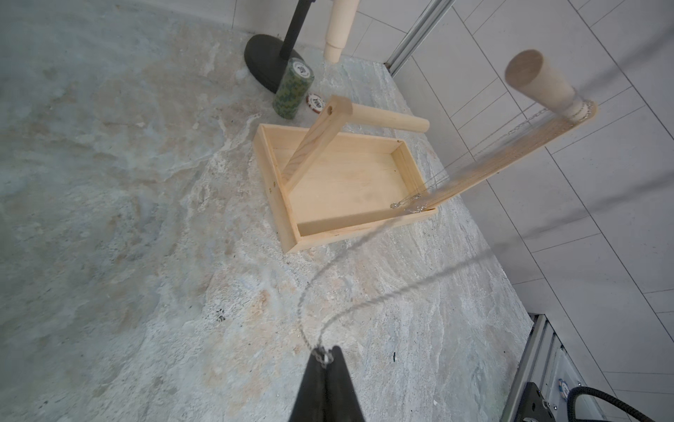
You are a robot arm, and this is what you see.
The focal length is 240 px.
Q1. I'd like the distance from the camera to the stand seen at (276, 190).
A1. 276 mm

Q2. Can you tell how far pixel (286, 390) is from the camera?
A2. 228 mm

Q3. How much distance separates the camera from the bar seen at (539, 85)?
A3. 138 mm

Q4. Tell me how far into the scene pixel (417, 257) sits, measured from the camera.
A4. 407 mm

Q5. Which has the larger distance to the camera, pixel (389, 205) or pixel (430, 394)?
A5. pixel (389, 205)

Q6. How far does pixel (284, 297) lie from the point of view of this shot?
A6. 262 mm

